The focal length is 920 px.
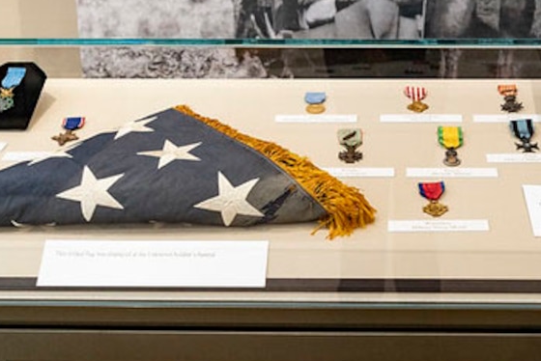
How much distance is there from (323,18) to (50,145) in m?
0.54

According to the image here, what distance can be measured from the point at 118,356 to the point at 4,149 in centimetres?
45

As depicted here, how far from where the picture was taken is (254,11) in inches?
56.1

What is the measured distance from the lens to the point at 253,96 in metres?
1.75

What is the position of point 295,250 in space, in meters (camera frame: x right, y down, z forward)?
(0.04, 0.10, 1.36)

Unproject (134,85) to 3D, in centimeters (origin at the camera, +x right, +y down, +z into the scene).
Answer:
(-26, -18, 181)

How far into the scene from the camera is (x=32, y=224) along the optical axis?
1.45 metres

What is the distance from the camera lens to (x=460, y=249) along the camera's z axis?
132 cm

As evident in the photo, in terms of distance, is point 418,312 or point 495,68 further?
point 495,68

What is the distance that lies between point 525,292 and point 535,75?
568mm

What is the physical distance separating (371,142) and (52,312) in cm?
57

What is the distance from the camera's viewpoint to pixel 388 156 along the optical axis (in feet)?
4.99

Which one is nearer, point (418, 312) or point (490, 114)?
point (418, 312)

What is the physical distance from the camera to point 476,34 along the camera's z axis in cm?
126

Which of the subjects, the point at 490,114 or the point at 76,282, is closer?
the point at 76,282

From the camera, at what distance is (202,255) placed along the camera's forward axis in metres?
1.38

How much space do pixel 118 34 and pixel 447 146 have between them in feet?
1.86

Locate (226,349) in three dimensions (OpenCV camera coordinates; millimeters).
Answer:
(-60, 240, 1364)

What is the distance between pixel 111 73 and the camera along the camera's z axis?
71.6 inches

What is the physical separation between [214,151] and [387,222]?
30cm

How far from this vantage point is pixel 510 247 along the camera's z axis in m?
1.30
